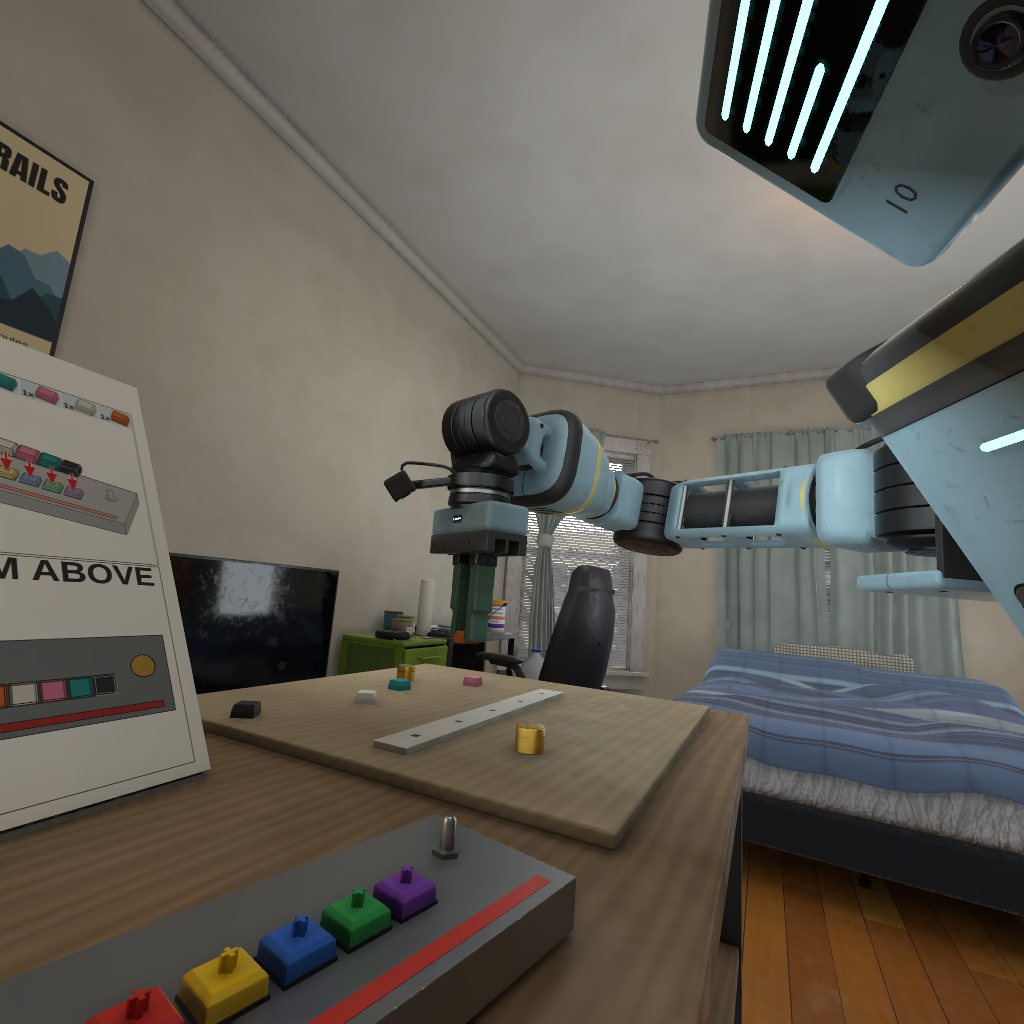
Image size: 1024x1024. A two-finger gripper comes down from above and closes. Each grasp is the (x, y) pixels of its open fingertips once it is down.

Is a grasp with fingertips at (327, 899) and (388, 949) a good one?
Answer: Yes

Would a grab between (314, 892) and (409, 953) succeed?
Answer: Yes

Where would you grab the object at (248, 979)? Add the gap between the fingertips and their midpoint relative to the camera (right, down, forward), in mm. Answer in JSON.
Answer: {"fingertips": [[263, 923], [336, 984]], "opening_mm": 37, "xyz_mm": [-58, 119, 140]}

